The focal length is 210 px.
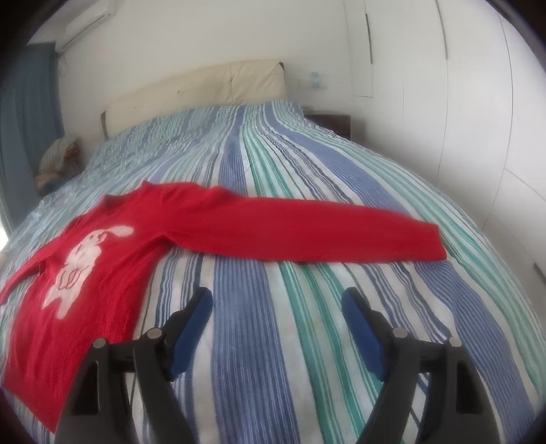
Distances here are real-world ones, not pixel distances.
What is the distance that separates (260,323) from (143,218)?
0.27 meters

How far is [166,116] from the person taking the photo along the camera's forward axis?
1.26 metres

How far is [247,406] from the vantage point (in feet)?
0.35

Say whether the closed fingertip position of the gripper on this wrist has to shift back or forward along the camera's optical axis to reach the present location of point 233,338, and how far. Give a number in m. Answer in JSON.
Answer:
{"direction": "forward", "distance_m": 0.022}

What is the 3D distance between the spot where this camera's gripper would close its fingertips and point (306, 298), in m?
0.06

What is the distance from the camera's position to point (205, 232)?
259 millimetres

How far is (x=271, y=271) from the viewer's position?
8.16 inches

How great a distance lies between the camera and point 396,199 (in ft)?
0.89

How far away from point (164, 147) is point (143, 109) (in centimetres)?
77.3

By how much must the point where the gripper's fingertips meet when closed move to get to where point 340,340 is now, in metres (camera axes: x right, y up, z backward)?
(0.049, -0.043, -0.011)

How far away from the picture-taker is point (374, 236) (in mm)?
221

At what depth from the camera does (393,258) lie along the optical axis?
0.20 metres

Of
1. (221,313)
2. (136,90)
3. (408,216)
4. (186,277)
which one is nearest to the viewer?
(221,313)

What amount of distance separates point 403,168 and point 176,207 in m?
0.43

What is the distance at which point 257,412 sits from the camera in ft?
0.34

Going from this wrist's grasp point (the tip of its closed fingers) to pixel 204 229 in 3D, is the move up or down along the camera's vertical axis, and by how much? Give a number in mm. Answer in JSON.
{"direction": "up", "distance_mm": 44}

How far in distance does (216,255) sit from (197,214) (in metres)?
0.09

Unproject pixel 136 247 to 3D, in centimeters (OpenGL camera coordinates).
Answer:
(-18.8, -1.7, -24.2)

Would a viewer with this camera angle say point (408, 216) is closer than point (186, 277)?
No

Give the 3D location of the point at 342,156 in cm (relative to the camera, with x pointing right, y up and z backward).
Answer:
(14.3, 16.5, -40.3)

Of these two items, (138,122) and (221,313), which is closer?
(221,313)

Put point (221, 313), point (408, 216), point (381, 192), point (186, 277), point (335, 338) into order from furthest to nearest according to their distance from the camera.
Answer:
point (381, 192) → point (408, 216) → point (186, 277) → point (221, 313) → point (335, 338)

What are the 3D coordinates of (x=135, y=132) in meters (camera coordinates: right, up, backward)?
(-1.063, 0.786, -1.206)

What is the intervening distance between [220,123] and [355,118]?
1.25 m

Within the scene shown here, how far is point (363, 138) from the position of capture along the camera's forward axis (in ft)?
5.19

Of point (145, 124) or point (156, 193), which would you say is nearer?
point (156, 193)

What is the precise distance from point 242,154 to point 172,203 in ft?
0.85
